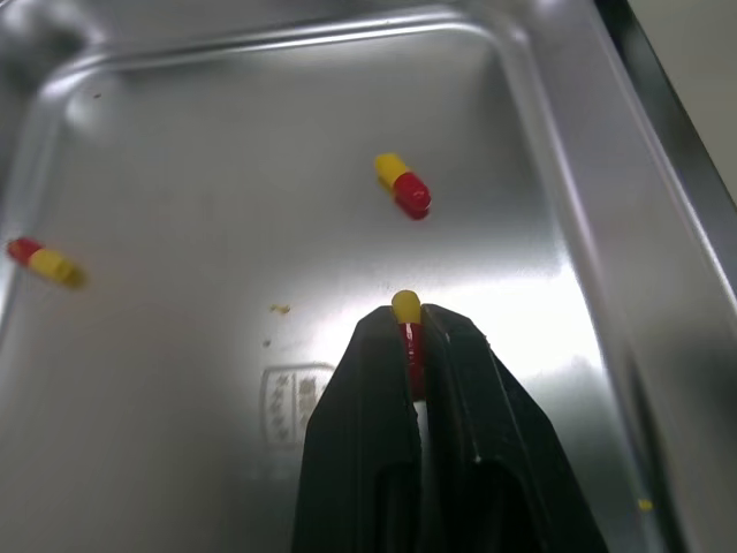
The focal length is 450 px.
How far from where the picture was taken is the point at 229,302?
0.394 ft

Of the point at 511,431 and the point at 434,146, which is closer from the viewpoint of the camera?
the point at 511,431

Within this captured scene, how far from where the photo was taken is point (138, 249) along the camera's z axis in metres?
0.13

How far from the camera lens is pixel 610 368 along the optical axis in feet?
0.34

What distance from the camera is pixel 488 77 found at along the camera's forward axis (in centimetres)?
14.7

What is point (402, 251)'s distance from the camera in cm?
12.1

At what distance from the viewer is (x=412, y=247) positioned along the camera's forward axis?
0.12m

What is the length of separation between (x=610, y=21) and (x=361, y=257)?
9.2 cm

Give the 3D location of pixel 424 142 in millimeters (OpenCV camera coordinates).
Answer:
(16, -41, 137)

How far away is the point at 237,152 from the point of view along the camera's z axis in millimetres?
141

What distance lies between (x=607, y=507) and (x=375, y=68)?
14.0 centimetres

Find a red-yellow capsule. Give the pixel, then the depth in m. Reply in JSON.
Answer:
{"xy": [407, 311], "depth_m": 0.099}

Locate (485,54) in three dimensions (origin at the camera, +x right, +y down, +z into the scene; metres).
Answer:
(0.038, -0.074, 0.150)

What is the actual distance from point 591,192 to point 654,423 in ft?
0.19

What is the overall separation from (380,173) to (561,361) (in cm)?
6.9

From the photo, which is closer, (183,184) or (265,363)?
(265,363)

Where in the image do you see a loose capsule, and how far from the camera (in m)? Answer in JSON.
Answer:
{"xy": [402, 186], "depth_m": 0.122}

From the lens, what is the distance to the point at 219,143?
0.469 ft
